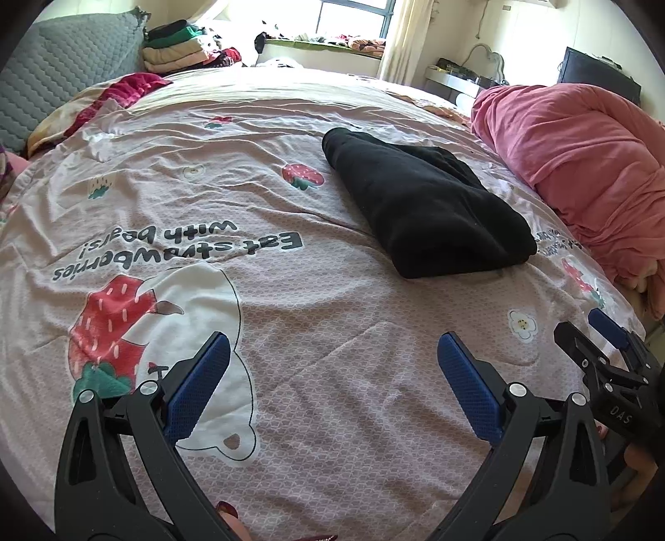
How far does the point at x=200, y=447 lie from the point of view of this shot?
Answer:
Roughly 9.7 cm from the viewpoint.
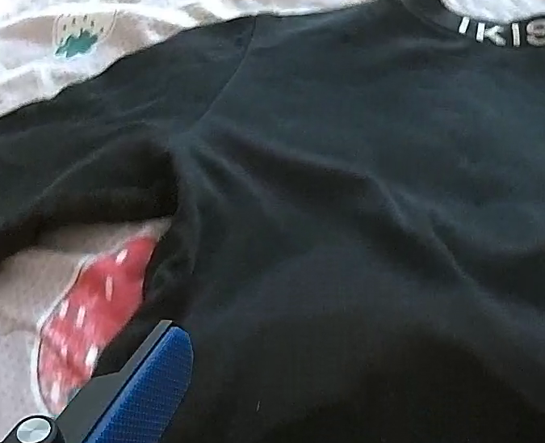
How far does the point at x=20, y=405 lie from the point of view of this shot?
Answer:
Roughly 19.0 cm from the viewpoint.
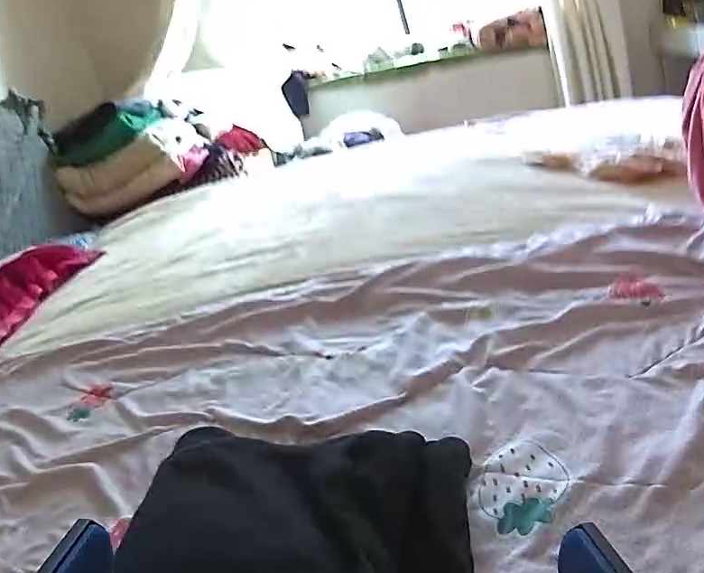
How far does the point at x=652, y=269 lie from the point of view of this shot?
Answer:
Roughly 51.7 cm from the viewpoint.
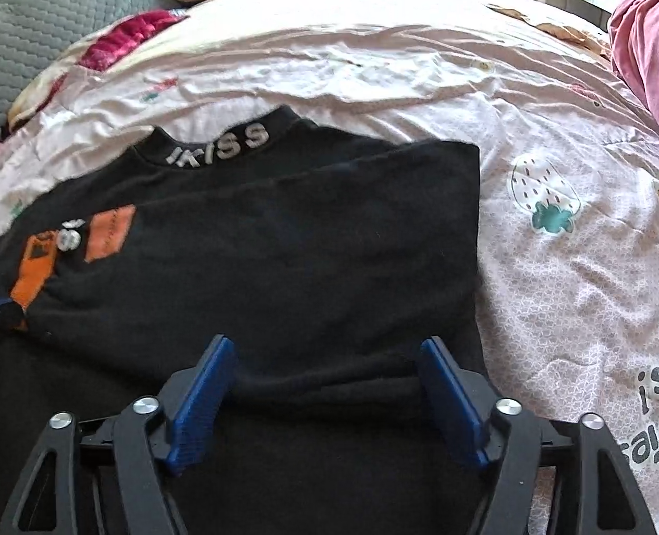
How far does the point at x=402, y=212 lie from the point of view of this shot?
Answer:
Roughly 17.1 cm from the viewpoint.
